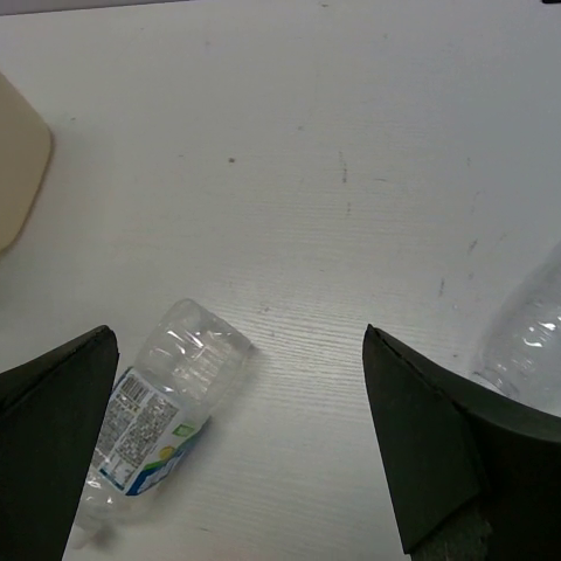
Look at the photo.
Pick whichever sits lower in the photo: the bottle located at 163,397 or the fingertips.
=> the bottle located at 163,397
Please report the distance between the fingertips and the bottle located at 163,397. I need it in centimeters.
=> 19.2 centimetres
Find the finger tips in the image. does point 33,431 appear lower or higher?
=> lower
